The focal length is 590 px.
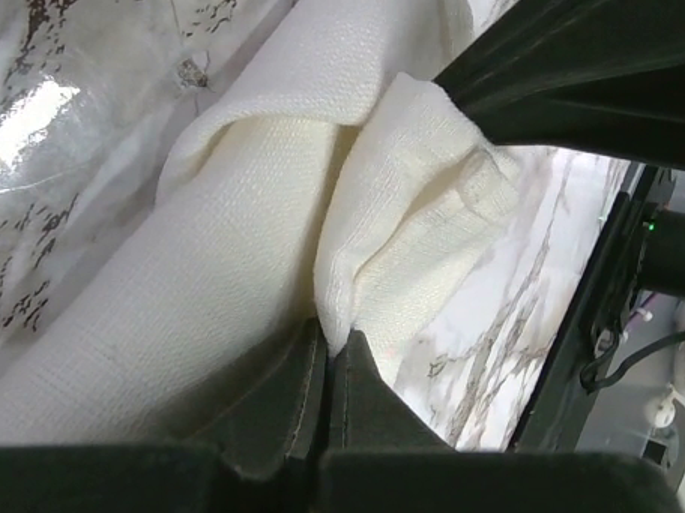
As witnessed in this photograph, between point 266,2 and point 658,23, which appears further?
point 266,2

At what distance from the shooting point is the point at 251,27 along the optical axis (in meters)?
0.123

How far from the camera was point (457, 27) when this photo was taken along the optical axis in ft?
0.473

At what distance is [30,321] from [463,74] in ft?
0.309

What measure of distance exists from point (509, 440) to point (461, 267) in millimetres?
216

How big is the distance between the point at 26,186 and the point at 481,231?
0.324 ft

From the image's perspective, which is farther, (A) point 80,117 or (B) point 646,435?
(B) point 646,435

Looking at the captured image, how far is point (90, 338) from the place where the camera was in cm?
9.4

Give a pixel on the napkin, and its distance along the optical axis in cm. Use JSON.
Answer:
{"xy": [404, 200], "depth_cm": 12.6}

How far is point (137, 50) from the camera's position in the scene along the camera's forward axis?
0.343 ft

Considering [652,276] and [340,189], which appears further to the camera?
[652,276]

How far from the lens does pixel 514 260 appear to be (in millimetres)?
264

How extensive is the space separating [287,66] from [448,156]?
1.54 inches

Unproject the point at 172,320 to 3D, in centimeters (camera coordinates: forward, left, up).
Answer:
(10.0, 2.9, -1.1)

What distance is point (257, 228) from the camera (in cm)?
11.0

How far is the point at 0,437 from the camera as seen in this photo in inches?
3.45

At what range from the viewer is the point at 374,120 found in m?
0.122

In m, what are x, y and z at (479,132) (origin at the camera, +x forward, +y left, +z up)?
(0.127, -0.030, 0.027)
